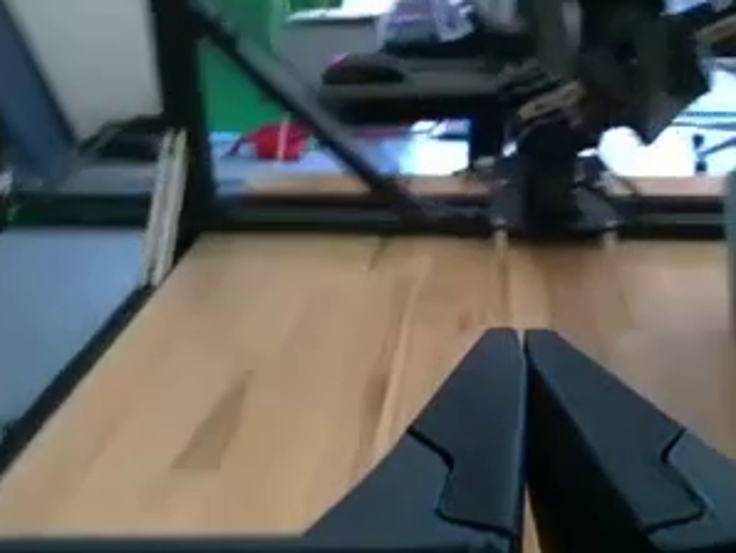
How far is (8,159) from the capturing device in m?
0.877

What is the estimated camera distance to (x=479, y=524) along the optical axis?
59 millimetres

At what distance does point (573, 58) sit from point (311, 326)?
12.13 inches

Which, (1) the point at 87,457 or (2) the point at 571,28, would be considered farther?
(1) the point at 87,457

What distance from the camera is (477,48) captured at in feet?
3.644

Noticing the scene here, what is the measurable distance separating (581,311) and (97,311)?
0.408 metres

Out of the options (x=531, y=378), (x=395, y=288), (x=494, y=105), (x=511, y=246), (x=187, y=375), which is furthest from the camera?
(x=494, y=105)

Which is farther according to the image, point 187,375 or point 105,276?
point 105,276

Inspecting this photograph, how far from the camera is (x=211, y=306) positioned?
702 mm

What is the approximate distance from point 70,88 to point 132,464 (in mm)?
3136

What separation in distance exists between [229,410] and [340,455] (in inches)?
3.77

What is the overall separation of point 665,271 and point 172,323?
1.415ft

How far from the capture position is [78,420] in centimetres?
57.3

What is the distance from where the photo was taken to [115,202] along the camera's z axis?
87.4cm

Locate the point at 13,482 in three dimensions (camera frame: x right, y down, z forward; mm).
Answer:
(-214, 124, 522)

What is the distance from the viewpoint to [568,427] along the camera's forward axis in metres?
0.078

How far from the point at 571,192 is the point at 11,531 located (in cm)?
53.9

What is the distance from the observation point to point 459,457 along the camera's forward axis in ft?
0.227

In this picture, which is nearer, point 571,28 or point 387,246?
point 571,28

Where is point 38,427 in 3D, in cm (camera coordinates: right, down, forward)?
(-21.7, 10.0, 56.8)

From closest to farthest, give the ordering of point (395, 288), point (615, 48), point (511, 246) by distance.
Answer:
point (615, 48) < point (395, 288) < point (511, 246)

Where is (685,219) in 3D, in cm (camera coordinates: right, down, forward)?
(31.4, -5.6, 76.1)

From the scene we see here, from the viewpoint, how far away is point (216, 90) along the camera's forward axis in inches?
31.46
